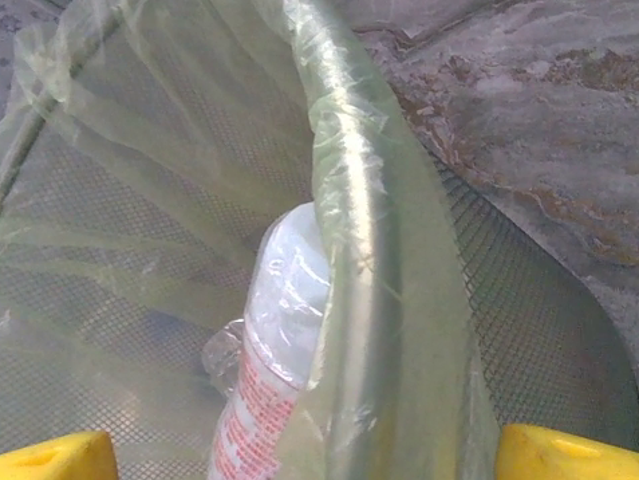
Split the photo with one vertical cut so the thin pale-green liner seen at [125, 134] and the red-labelled bottle seen at [265, 402] land in different parts: is the thin pale-green liner seen at [125, 134] in the right or left part? Left
Does `assert z(the thin pale-green liner seen at [125, 134]) <= z(the red-labelled bottle seen at [265, 402])` pass, with z the distance along the camera's optical axis? No
Listing the thin pale-green liner seen at [125, 134] and the red-labelled bottle seen at [265, 402] by position from left to right, someone accidentally reversed the order. Which ended up first, the red-labelled bottle seen at [265, 402] or the thin pale-green liner seen at [125, 134]? The red-labelled bottle
Would a camera move just long enough to touch the thin pale-green liner seen at [125, 134] be too short to touch the red-labelled bottle seen at [265, 402]? No
